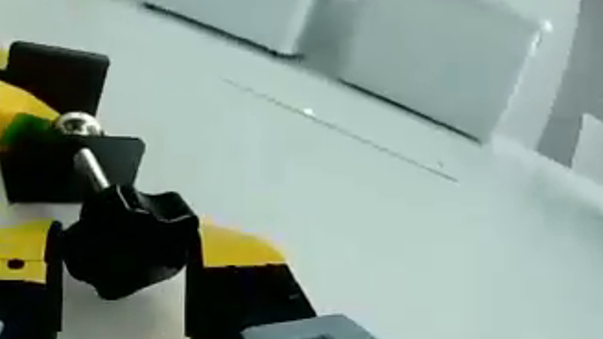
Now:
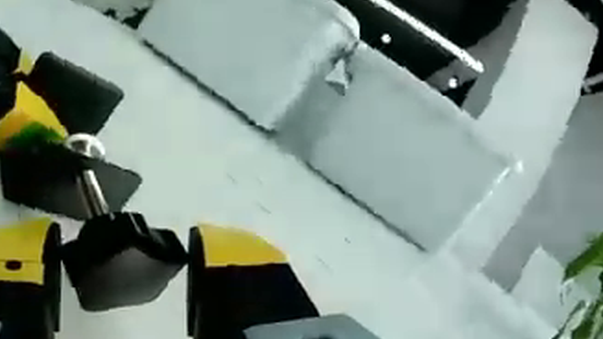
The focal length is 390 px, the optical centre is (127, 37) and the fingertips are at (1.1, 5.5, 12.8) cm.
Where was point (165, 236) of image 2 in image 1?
[166, 202]
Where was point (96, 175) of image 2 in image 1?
[93, 152]
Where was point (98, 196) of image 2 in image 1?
[96, 172]
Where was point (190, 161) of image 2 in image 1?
[213, 109]
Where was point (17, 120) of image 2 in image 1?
[0, 119]
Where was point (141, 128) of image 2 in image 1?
[151, 91]
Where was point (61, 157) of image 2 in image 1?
[61, 141]
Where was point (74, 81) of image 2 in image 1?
[49, 62]
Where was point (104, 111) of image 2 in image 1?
[95, 83]
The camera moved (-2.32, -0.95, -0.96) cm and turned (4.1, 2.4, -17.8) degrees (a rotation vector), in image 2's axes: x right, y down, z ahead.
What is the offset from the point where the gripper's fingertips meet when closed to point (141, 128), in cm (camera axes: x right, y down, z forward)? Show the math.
Match in image 1: (151, 91)
Lens distortion: small
Without the rotation = (151, 91) rotated by (-4.1, -2.4, 17.8) degrees = (113, 122)
Parallax in x = 113 − 141 = -28 px
Pixels from centre = 113 − 127 = -14 px
Depth = (focal length × move right − pixels from centre × move ahead) ÷ parallax = (390 × (-2.32) − (-14) × (-0.96)) ÷ (-28) = (-904.8 − 13.44) ÷ (-28) = -918.24 ÷ (-28) = 32.8 cm
Right of the camera = (x − centre x) × depth ÷ focal length = (141 − 127) × 32.8 ÷ 390 = 1.2 cm
Down from the camera = (y − centre y) × depth ÷ focal length = (128 − 37) × 32.8 ÷ 390 = 7.7 cm
From the fingertips = (right, down, depth) − fingertips = (1.2, 7.7, 32.8) − (1.1, 5.5, 12.8) = (0.1, 2.2, 20.0) cm
Is that point where the fingertips would close? no
